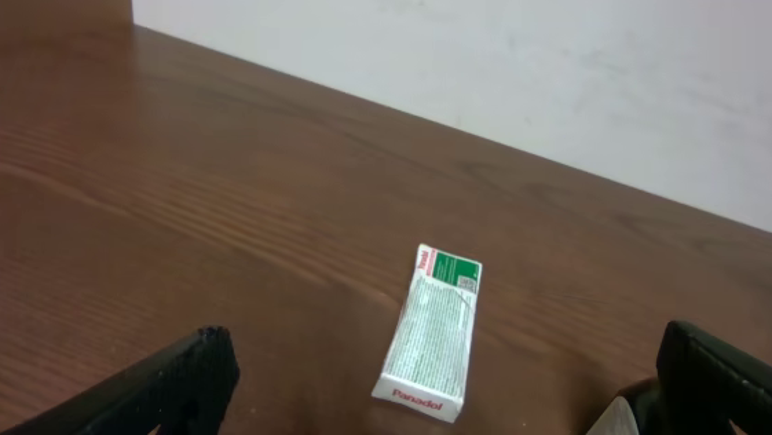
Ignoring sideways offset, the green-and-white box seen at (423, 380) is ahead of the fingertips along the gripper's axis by 4.2in.
